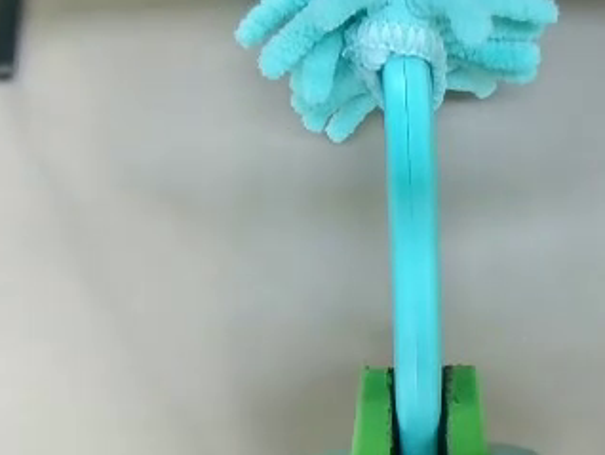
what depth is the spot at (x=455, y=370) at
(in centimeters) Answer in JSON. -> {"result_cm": 13.5}
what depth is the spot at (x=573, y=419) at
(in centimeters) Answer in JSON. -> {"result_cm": 20.9}
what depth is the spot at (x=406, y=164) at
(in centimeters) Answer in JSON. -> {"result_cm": 13.4}
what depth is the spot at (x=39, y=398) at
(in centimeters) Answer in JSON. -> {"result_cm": 23.5}
